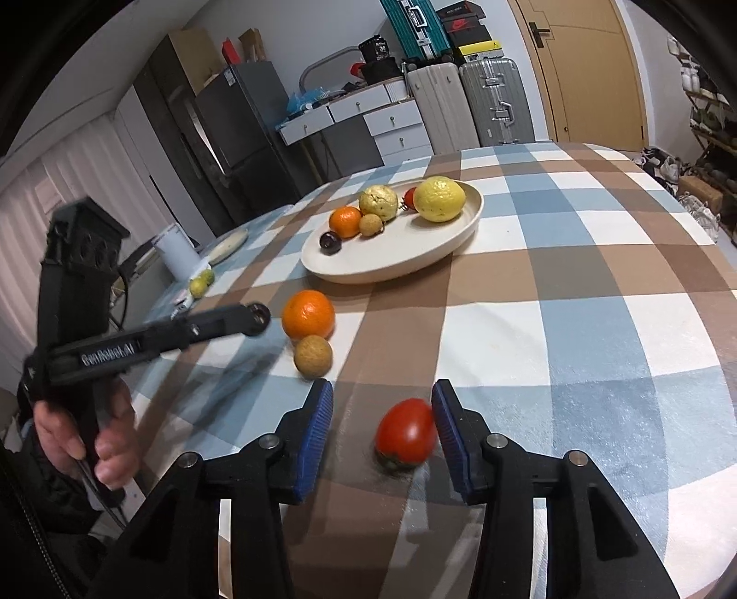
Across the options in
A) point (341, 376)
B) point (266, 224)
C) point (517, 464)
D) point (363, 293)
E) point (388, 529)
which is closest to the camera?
point (517, 464)

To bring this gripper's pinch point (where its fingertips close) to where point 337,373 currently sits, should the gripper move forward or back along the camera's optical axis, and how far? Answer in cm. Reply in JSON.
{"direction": "forward", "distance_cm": 6.3}

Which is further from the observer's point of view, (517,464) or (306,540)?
(306,540)

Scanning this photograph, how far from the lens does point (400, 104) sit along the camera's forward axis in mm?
1583

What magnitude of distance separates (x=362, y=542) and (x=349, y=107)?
236.6 centimetres

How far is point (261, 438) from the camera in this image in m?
0.078

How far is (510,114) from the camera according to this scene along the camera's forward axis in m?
1.297

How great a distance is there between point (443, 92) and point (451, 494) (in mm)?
2061

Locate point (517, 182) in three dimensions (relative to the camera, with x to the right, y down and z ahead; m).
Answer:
(0.182, -0.183, 0.317)

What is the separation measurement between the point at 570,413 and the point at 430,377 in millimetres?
85

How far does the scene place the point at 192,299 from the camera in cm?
69.1

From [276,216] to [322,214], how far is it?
64.4 centimetres

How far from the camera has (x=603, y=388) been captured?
114 millimetres

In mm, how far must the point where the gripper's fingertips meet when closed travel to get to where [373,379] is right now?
49

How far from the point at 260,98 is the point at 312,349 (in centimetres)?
249.5

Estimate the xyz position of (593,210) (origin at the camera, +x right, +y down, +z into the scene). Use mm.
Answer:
(225, -114, 221)

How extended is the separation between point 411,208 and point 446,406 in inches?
11.17

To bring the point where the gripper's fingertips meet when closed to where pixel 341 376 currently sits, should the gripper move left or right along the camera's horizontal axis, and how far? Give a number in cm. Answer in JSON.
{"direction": "left", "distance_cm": 2.9}

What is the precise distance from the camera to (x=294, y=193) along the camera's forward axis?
2182mm

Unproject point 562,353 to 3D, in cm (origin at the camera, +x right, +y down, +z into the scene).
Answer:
(10.6, 2.0, 14.0)

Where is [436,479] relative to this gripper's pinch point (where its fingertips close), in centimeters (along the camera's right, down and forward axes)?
(2.5, 4.1, -1.0)

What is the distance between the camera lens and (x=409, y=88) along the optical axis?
1500 millimetres

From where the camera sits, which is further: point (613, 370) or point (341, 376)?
point (341, 376)

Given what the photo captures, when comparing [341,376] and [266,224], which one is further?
[266,224]

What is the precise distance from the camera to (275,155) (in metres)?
1.921

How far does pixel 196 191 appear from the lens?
2338 millimetres

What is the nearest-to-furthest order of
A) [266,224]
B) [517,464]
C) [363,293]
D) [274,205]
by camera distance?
[517,464], [363,293], [266,224], [274,205]
